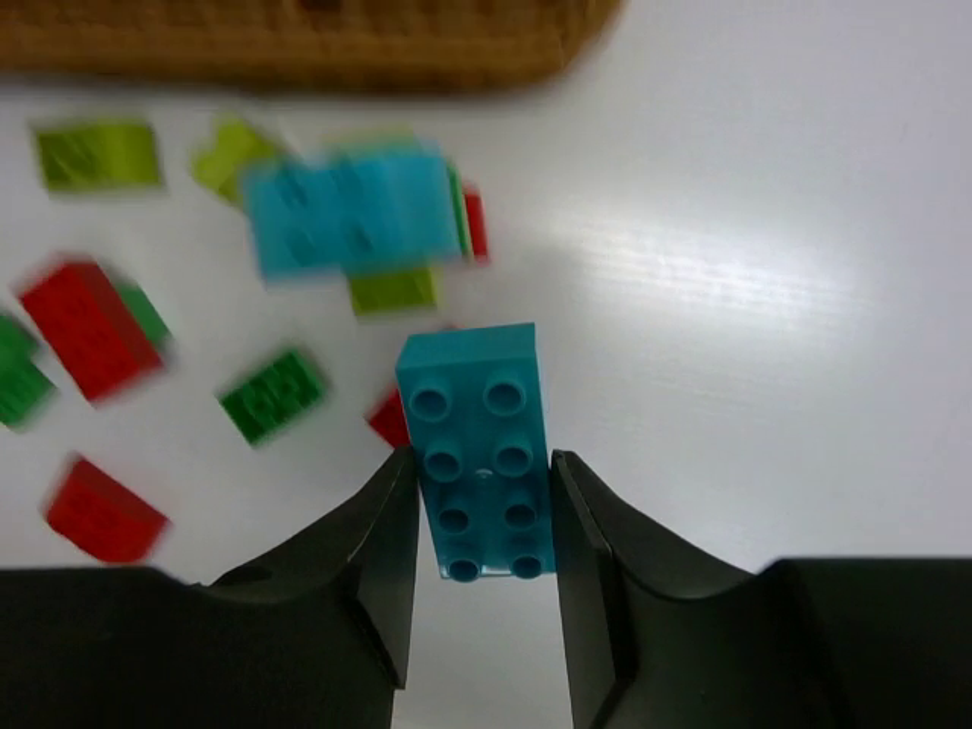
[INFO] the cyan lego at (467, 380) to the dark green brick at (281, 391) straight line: 18.1 centimeters
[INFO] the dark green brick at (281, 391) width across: 2.9 centimeters
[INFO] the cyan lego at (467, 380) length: 6.3 centimeters
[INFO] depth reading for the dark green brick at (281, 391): 28.6 centimeters
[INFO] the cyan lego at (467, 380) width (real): 3.0 centimeters
